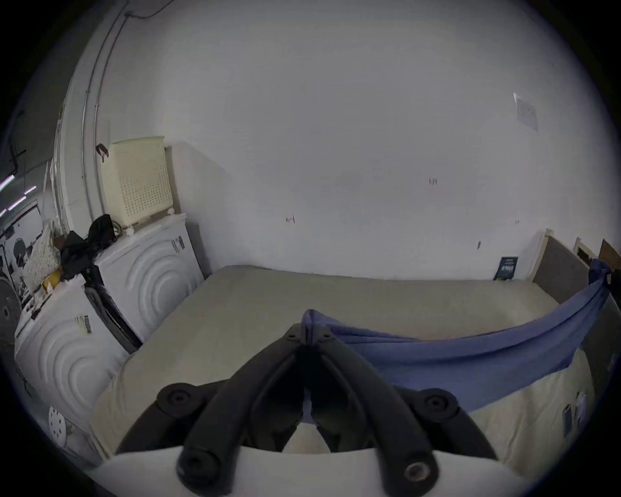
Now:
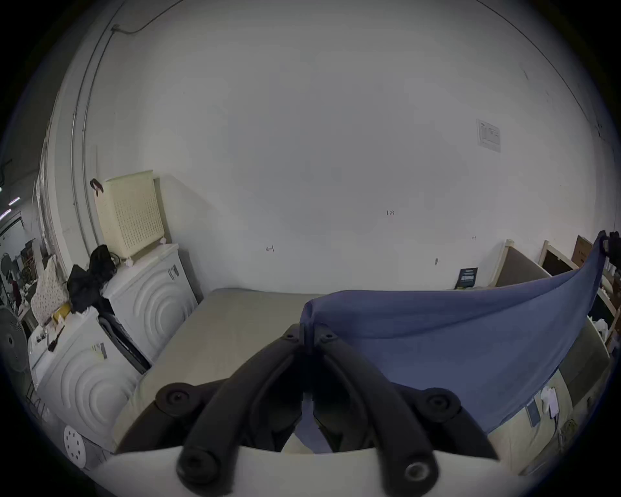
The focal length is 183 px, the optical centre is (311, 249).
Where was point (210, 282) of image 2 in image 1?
[220, 257]
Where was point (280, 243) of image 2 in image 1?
[302, 212]
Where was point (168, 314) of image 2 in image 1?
[168, 290]
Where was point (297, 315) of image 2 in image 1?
[318, 298]
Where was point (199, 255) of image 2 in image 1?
[210, 227]
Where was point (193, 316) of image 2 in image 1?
[196, 294]
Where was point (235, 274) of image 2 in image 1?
[248, 249]
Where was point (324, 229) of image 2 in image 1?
[356, 196]
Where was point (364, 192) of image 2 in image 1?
[402, 153]
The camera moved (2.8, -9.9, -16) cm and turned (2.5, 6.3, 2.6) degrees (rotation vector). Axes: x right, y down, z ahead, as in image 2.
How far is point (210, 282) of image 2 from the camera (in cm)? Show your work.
In image 1: (220, 257)
Lens distortion: too large to triangulate
Depth by eye ≈ 116.1 cm
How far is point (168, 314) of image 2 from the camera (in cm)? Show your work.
In image 1: (168, 290)
Lens distortion: too large to triangulate
Depth by eye ≈ 80.5 cm
